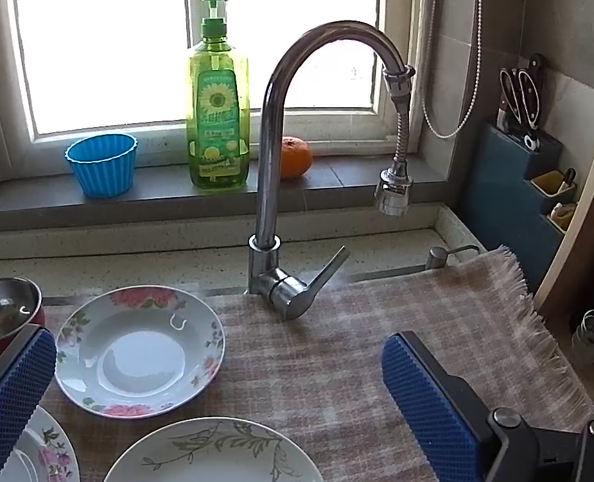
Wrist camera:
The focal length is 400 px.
Q1. Tell me the distance from the camera to the tap at 269,181. Give it in cm. Don't guess: give "None" if it isn't shown.
A1. 40.2cm

Q2. What's the distance to the checked cloth at 343,377 from the camera position, in cm? Don't guess: give "None" if it isn't shown.
A2. 40.0cm

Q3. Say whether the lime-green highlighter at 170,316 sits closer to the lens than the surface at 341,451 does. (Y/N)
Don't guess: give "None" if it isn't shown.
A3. None

Q4. How far away does the blue cup at 103,165 sit from the point where this was shot, in cm? Don't guess: give "None" if it isn't shown.
A4. 49.9cm

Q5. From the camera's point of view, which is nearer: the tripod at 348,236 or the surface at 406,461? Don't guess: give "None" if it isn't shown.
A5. None

